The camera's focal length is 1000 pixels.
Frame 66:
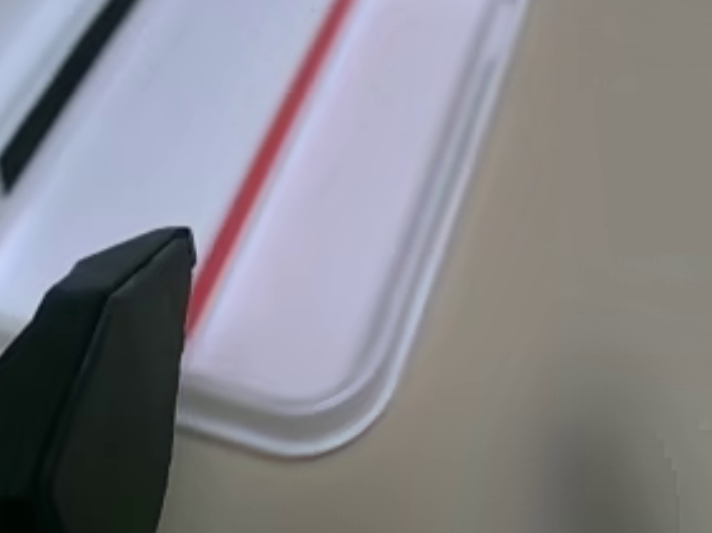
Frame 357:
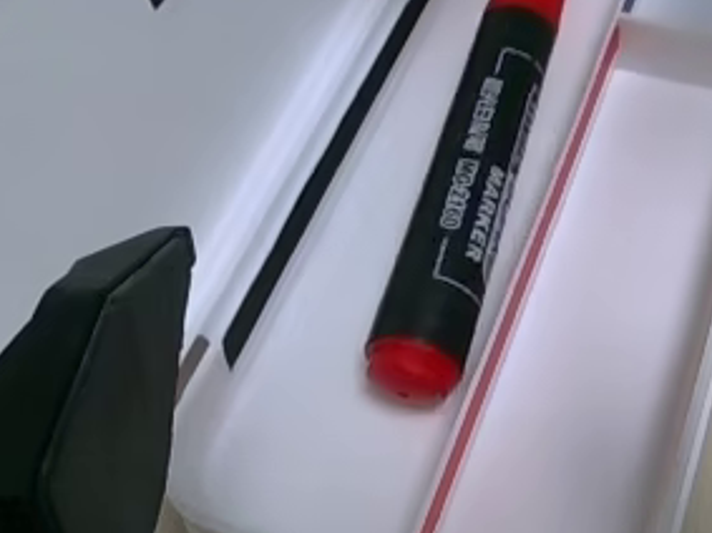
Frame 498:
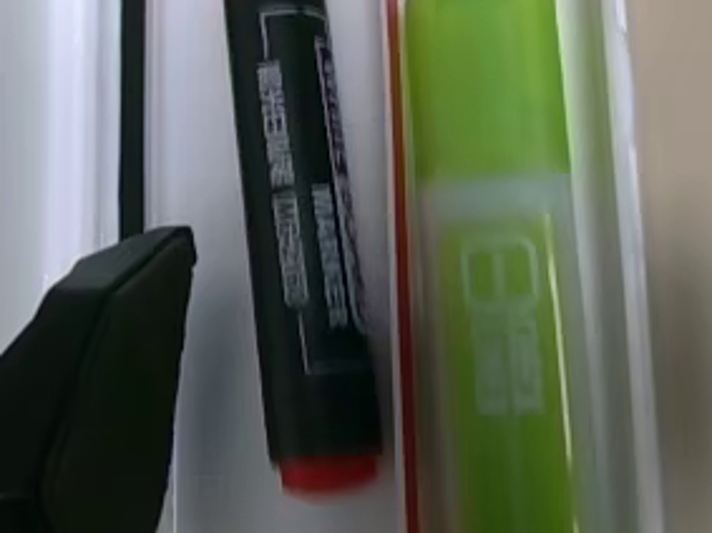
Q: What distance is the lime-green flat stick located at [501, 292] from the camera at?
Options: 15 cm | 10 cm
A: 15 cm
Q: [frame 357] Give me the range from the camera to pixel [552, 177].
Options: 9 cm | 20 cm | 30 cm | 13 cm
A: 20 cm
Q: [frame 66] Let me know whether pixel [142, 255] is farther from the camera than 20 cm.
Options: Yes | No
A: No
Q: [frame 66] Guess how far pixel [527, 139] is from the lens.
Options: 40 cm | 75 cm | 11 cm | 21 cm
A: 21 cm
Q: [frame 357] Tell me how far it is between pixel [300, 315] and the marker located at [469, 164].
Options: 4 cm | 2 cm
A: 4 cm
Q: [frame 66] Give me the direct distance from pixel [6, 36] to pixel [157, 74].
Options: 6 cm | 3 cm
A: 3 cm
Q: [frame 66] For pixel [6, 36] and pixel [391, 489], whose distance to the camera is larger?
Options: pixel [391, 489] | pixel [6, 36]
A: pixel [6, 36]
